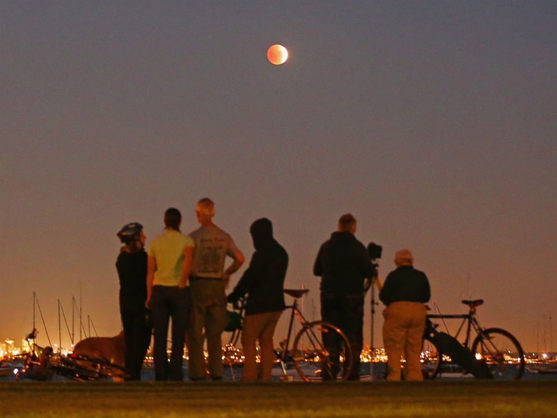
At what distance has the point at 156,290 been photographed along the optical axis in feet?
44.2

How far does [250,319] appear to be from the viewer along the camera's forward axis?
14242 millimetres

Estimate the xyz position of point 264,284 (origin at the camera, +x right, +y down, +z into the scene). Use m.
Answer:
(-0.17, 0.90, 14.20)

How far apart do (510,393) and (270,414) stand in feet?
9.37

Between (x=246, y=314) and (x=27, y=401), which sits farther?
(x=246, y=314)

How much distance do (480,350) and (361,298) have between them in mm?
2124

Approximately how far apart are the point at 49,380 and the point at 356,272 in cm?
421

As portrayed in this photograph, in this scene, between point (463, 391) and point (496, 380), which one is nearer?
point (463, 391)

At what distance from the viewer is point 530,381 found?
12531 millimetres

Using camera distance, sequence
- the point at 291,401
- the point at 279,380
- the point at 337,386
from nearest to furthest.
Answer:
the point at 291,401 → the point at 337,386 → the point at 279,380

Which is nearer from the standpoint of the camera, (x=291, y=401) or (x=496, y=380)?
(x=291, y=401)

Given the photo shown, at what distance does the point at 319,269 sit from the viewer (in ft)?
49.8

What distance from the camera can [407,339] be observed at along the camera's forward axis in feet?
49.5

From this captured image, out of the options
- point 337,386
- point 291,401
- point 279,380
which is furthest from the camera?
point 279,380

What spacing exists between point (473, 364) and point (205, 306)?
13.1 feet

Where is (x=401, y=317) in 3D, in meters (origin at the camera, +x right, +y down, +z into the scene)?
(1.53, 1.35, 14.84)

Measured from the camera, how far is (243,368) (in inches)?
571

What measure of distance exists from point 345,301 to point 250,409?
6.40 meters

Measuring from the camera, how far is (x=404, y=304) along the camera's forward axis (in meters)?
14.8

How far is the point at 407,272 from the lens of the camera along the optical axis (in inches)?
585

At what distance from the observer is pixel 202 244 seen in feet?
45.5

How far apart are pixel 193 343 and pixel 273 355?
103 centimetres

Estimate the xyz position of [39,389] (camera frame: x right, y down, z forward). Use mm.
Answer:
(-2225, 1676, 11055)
